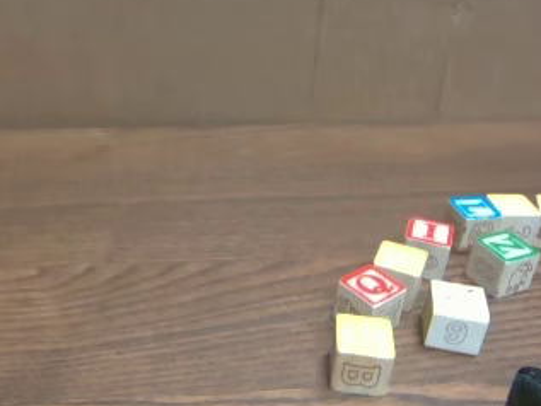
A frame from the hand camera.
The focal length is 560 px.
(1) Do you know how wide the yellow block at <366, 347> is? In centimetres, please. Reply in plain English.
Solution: 3.0 centimeters
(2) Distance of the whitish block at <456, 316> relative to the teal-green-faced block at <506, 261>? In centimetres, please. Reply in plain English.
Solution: About 7.1 centimeters apart.
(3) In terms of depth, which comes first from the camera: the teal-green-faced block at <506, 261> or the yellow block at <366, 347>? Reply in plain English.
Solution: The yellow block is closer.
